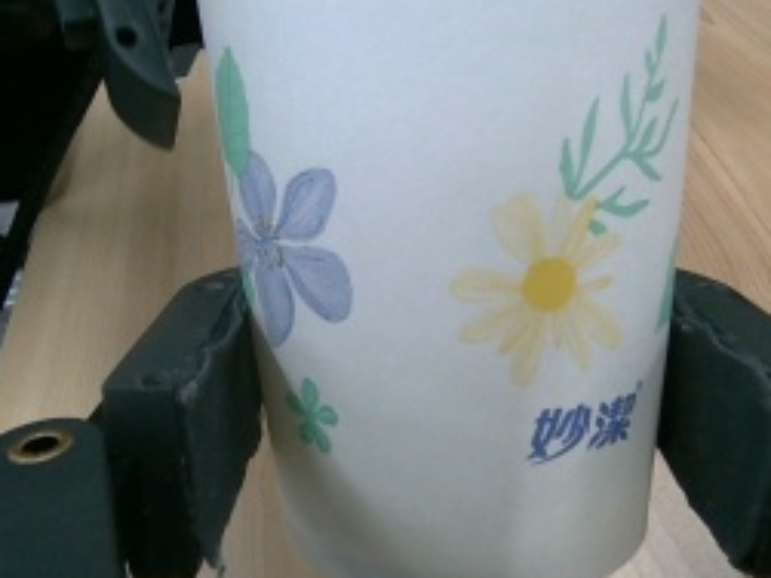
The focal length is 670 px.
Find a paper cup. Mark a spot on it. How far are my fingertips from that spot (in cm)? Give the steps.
Where the fingertips would meet: pixel (447, 318), depth ≈ 11.2 cm
Paper cup: pixel (453, 50), depth ≈ 6.1 cm
Forward = object depth - fingertip depth = 6.1 - 11.2 = -5.1 cm
Right of the fingertips ≈ -0.4 cm
Down from the fingertips ≈ -2.7 cm
Straight-line distance = √(forward² + right² + down²) = √((-5.1)² + (-0.4)² + (-2.7)²) = 5.8 cm
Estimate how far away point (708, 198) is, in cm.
29.5
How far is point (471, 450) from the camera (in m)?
0.07
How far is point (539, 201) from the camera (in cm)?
6.6
